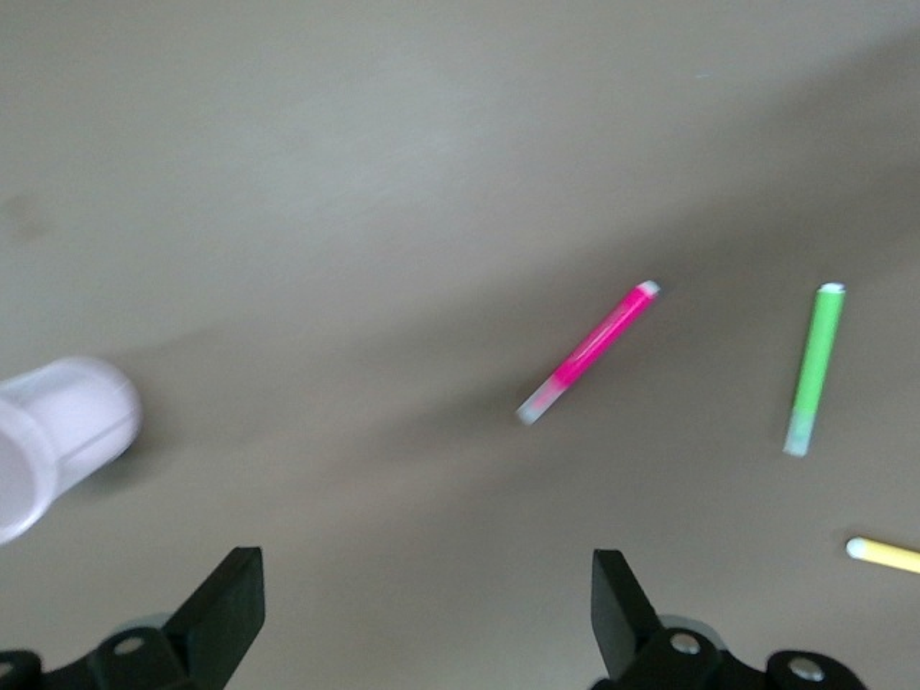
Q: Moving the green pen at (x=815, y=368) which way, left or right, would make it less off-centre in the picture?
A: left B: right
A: A
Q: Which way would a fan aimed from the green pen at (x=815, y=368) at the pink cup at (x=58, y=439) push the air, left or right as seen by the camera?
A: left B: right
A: A
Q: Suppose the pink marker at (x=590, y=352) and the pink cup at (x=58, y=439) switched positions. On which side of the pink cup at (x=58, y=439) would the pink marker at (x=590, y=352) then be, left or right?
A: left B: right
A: A
